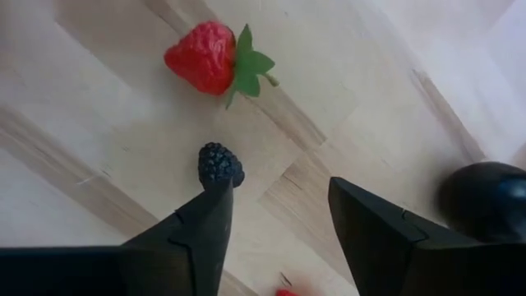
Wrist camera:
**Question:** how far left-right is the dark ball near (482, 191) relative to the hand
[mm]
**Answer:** right: 123 millimeters

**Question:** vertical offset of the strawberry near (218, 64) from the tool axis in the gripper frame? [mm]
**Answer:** up: 48 millimeters

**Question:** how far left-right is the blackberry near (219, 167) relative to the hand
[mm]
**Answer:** left: 31 millimeters

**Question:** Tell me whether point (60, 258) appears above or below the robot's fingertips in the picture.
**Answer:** below

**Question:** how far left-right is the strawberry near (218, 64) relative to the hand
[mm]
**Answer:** left: 29 millimeters

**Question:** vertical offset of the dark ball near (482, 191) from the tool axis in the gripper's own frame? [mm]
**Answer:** down: 26 millimeters

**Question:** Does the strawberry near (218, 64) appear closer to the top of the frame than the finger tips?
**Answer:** yes

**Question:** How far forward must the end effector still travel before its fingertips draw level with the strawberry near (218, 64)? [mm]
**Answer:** 24 millimeters

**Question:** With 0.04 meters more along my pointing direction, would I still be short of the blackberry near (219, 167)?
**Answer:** no

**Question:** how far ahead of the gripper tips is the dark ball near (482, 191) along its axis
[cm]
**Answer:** 4.5 centimeters

